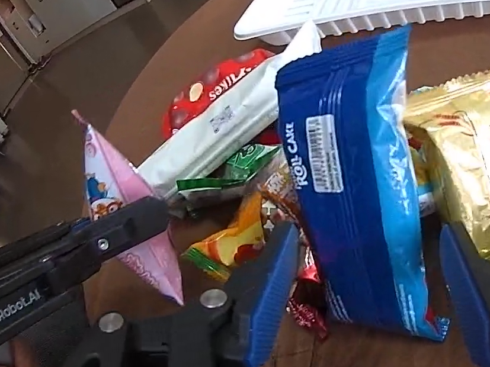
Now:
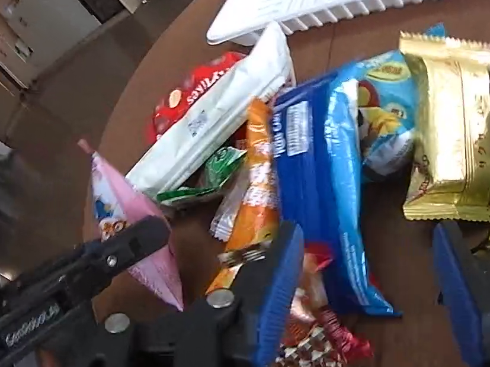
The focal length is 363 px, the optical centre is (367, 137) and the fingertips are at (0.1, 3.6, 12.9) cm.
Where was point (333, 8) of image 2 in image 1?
[371, 15]
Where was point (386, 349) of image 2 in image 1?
out of view
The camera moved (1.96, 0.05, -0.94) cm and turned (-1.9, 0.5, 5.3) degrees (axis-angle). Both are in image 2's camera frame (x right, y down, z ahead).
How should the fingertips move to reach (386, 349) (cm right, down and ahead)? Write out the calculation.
Match in image 1: out of view, so can't triangulate
Depth by eye ~ 15.0 cm
Right of the camera ~ 0.9 cm
Down from the camera ~ 10.0 cm
Offset = (right, down, depth) - fingertips = (0.9, 10.0, 15.0) - (0.1, 3.6, 12.9) = (0.8, 6.4, 2.1) cm
Would the fingertips close on that exact spot? no
